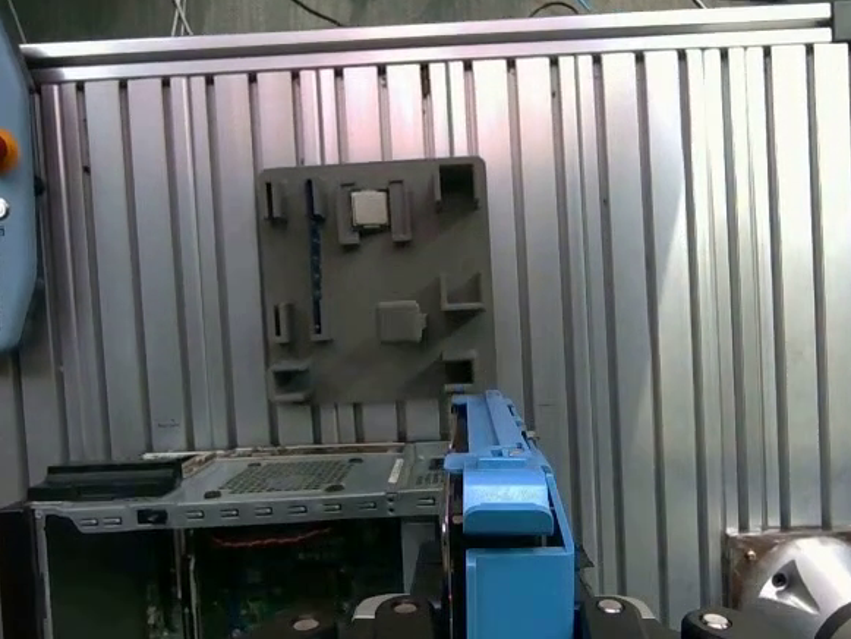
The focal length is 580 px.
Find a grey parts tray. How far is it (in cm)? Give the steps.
Position in the image: (377, 270)
Edge pixels: (369, 163), (383, 400)
Size in pixels = sqrt((383 - 369)^2 + (400 - 163)^2) = 237 px
True size ≈ 21.7 cm
Distance = focal length * true size / size in pixels = 580 * 21.7 / 237 = 53.1 cm
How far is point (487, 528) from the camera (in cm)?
11.5
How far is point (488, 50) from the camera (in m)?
0.533
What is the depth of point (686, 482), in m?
0.549
